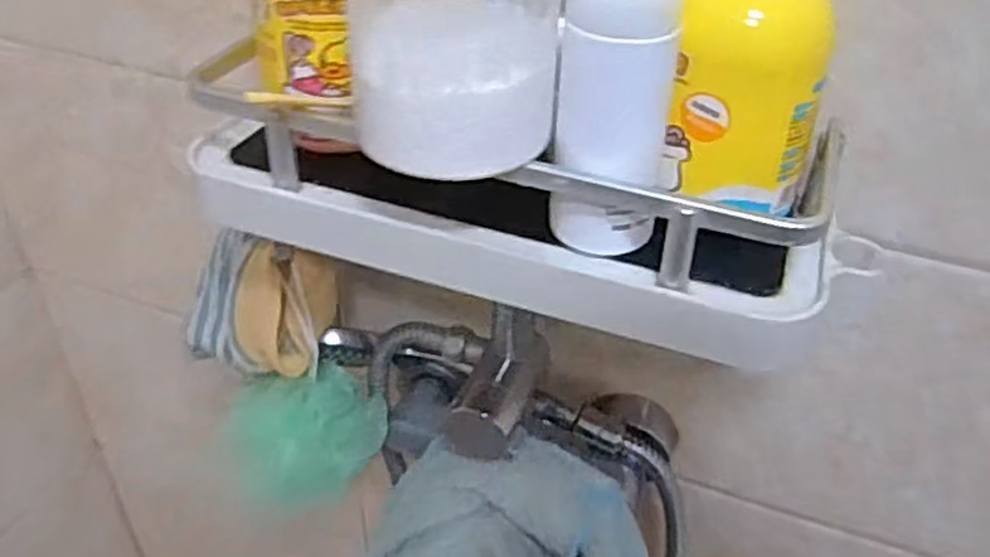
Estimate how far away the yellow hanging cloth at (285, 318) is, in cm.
48.6
